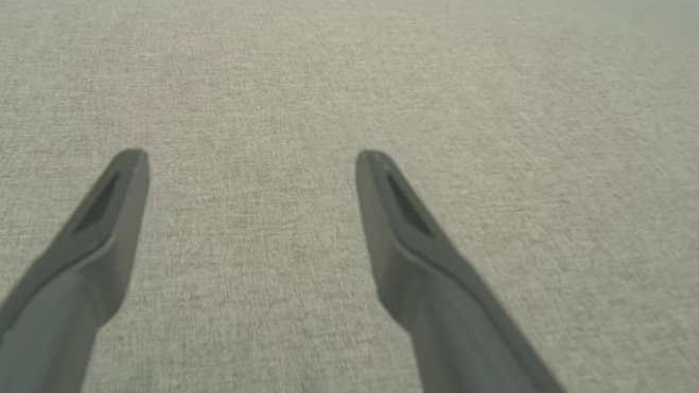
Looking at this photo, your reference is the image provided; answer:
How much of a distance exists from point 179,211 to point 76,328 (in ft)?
0.39

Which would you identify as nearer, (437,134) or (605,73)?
(437,134)

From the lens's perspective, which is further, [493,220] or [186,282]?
[493,220]

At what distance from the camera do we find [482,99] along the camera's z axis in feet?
0.90

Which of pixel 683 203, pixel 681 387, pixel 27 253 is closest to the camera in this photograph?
pixel 27 253

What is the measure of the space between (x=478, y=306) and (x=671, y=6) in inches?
19.09

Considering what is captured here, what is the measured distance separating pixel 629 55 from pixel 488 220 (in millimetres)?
203

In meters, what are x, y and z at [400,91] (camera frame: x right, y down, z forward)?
(0.025, -0.053, 0.265)

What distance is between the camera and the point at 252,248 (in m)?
0.18

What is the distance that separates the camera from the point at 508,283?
0.633 feet

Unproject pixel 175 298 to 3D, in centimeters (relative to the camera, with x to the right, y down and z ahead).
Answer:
(-5.4, 3.2, 16.0)

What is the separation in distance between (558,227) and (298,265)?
0.10 metres

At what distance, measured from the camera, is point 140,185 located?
0.301 ft

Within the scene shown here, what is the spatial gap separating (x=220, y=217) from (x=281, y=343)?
0.169ft

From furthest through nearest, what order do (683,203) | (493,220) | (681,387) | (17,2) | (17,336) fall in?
1. (17,2)
2. (683,203)
3. (493,220)
4. (681,387)
5. (17,336)

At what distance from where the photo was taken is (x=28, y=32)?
25.4 centimetres

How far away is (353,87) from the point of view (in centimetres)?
26.1

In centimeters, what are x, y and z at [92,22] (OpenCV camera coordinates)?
(-15.0, -10.3, 27.4)

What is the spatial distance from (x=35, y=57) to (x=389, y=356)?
8.64 inches

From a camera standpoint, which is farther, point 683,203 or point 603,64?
point 603,64

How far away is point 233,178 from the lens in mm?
200

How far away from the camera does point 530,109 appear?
274 millimetres

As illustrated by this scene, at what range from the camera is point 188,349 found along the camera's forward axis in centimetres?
15.0
